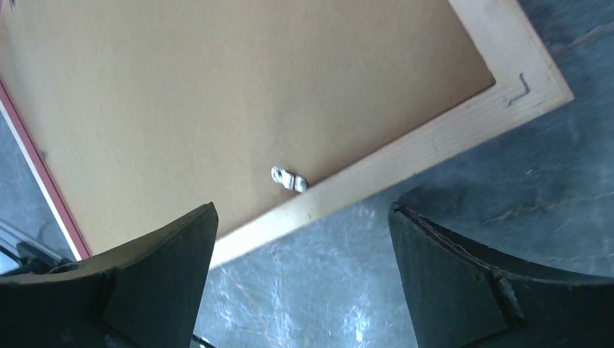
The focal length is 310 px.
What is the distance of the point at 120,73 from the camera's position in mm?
228

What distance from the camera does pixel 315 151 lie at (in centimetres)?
16.7

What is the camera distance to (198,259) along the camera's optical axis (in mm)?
123

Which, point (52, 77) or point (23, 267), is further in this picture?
point (23, 267)

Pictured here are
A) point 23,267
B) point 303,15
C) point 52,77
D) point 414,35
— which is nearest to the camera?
point 414,35

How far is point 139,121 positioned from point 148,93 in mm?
24

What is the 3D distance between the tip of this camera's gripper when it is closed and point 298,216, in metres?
0.032

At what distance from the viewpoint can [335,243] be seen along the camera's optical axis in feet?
0.579

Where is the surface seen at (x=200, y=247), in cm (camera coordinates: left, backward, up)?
(4.2, -12.4, -2.9)

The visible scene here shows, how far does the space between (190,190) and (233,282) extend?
77 mm

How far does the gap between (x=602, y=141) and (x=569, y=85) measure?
2.2 cm

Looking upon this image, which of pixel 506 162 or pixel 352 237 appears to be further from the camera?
pixel 352 237

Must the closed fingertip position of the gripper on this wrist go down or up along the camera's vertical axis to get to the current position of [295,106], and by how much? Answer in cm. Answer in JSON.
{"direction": "up", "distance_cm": 5.3}

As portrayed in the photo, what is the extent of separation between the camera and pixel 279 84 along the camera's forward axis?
168 mm

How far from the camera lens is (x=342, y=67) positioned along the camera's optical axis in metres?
0.147

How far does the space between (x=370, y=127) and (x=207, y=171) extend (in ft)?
0.378

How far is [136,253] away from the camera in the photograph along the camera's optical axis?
8.7 centimetres

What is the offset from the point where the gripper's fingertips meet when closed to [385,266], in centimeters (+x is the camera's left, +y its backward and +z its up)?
(-4.3, -1.4, -3.1)

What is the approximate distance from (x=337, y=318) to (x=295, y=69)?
5.75 inches

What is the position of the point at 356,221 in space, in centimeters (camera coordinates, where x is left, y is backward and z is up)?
(-2.7, -16.6, -2.4)

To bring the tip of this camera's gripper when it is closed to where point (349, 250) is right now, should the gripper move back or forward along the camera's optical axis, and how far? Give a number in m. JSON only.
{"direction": "forward", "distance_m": 0.023}

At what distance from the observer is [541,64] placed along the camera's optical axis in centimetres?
10.6

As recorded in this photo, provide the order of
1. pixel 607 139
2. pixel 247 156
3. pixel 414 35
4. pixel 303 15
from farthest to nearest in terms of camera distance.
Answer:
pixel 247 156 > pixel 303 15 > pixel 414 35 > pixel 607 139

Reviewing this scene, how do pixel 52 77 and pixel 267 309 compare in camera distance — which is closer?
pixel 267 309

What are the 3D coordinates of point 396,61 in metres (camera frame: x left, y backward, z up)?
(-0.039, -0.134, 0.049)

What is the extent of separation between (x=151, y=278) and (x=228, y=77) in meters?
0.132

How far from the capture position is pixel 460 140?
125 millimetres
